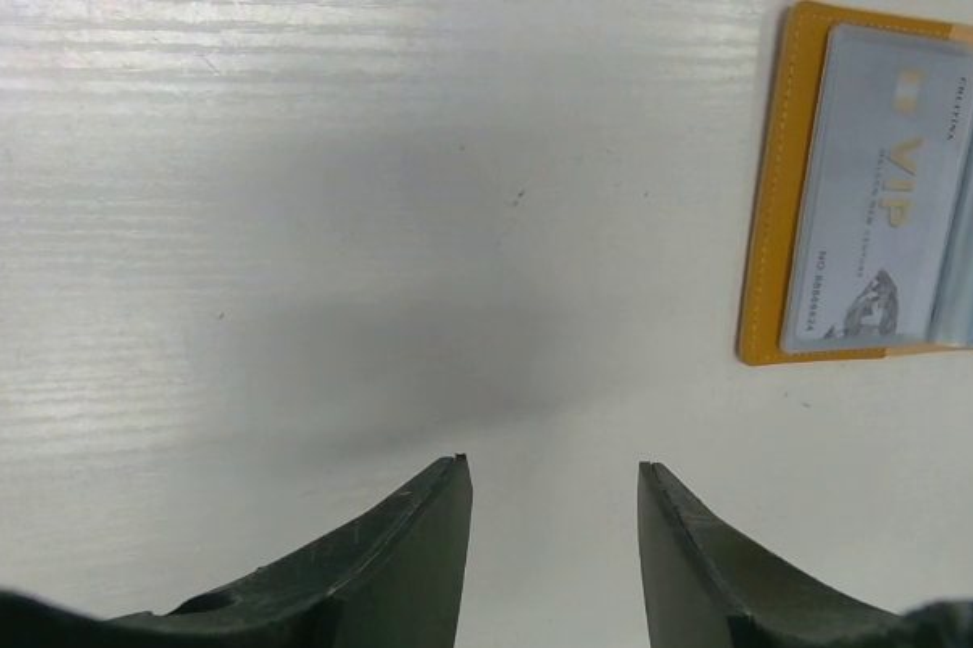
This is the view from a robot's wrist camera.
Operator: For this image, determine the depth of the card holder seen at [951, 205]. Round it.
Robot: 22 cm
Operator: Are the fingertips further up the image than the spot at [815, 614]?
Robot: yes
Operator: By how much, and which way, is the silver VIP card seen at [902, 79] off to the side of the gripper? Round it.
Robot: right: 10 cm
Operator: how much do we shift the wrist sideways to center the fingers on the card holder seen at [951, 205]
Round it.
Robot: right: 12 cm
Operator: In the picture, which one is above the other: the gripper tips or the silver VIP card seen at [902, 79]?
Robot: the silver VIP card seen at [902, 79]
